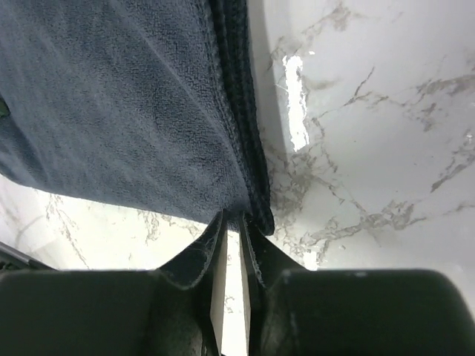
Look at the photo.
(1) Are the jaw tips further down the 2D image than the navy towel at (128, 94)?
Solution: yes
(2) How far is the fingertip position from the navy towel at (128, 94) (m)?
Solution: 0.094
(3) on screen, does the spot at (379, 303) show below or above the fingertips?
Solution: below
